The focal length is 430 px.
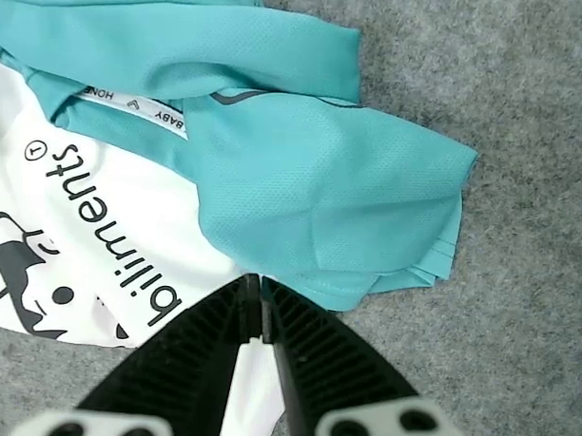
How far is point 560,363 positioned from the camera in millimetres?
264

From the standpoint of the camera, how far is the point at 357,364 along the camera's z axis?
8.9cm

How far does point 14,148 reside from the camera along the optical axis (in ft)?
0.715

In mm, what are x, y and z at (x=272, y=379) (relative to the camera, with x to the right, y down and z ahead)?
(-10, 84, 225)

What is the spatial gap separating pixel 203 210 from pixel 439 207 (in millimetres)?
107

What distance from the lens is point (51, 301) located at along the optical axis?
213mm

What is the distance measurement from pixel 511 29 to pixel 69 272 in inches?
9.96

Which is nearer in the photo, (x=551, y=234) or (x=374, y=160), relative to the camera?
(x=374, y=160)

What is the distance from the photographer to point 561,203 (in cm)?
24.4

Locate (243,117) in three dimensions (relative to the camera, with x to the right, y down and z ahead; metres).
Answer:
(-0.020, -0.043, 0.186)

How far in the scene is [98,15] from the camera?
18.4 cm

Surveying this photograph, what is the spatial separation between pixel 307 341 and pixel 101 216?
15.4 cm

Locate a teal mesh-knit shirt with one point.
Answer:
(316, 174)

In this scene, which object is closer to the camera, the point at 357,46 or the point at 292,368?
the point at 292,368

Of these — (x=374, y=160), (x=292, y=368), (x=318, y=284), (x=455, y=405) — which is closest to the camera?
(x=292, y=368)

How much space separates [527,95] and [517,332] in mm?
135

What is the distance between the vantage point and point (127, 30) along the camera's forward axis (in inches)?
7.12

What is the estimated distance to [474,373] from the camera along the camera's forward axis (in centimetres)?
26.7
